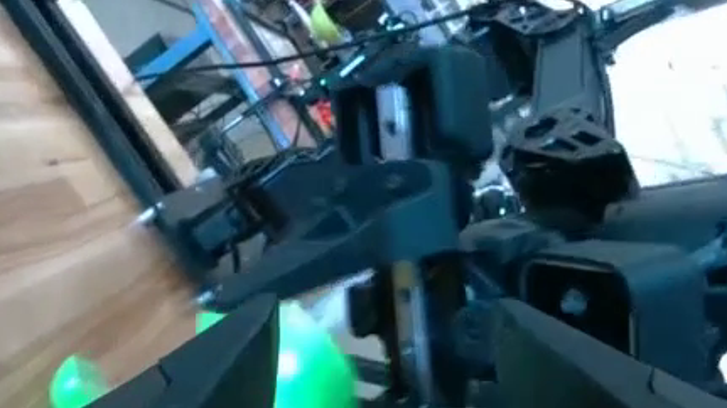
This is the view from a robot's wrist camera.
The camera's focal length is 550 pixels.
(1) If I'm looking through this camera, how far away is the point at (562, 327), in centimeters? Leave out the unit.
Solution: 8.9
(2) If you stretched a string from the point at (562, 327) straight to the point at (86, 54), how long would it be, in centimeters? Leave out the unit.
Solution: 64.7
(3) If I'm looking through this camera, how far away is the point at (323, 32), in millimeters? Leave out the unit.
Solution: 1979
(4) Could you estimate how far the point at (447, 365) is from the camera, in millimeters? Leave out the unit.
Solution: 198
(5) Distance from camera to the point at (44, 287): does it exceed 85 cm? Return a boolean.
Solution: false
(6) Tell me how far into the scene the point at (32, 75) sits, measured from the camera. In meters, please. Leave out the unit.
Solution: 0.528
